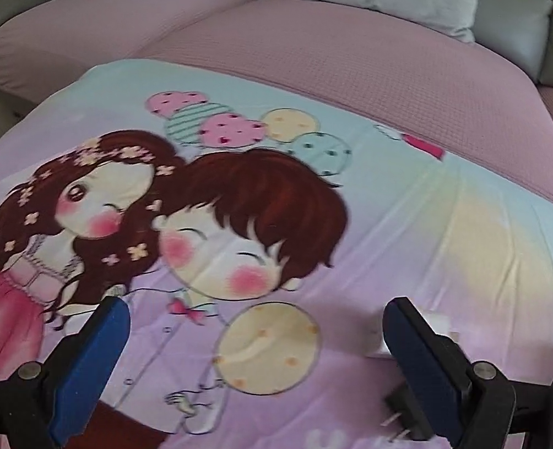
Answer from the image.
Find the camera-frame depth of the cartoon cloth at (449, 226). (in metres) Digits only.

0.260

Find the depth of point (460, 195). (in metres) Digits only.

0.284

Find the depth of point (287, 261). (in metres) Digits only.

0.233

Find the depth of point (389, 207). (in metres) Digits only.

0.268

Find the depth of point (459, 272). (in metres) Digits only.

0.235

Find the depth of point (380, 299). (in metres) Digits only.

0.220

